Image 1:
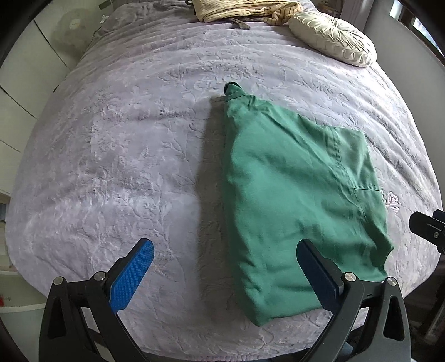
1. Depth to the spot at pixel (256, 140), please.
It's about 230 mm away.
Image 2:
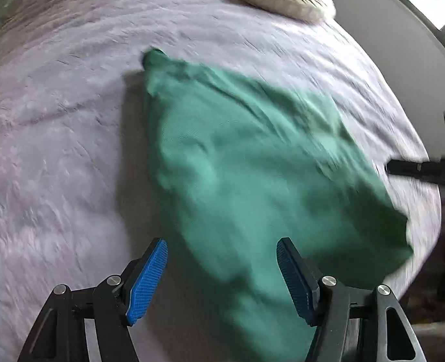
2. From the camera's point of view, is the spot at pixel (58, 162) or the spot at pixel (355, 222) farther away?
The spot at pixel (58, 162) is further.
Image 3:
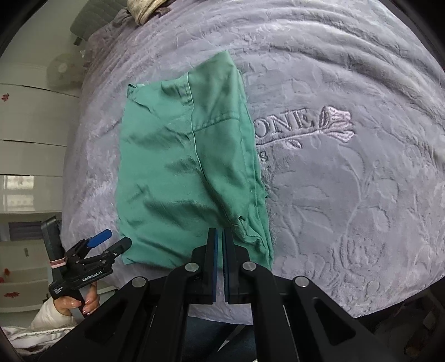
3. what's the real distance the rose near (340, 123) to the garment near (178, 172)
About 200 mm, straight-line.
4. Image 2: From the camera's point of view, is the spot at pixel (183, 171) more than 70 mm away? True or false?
true
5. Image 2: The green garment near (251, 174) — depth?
Around 182 mm.
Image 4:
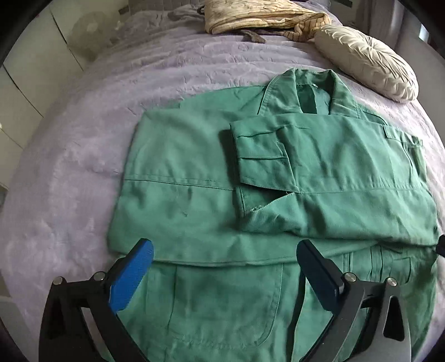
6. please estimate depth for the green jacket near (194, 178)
About 198 mm.
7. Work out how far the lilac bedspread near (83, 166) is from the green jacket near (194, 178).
Looks like 229 mm.
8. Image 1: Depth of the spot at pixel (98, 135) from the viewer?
That's 321 mm.
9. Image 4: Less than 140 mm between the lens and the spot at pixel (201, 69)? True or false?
false
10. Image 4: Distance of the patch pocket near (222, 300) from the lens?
Around 137 mm.
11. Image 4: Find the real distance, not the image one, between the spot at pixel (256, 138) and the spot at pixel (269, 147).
They're about 18 mm apart.
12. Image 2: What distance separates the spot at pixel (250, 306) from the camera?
It's 141 mm away.
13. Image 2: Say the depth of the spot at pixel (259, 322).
It's 136 mm away.
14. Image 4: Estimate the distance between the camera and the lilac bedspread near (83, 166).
Roughly 238 mm from the viewpoint.
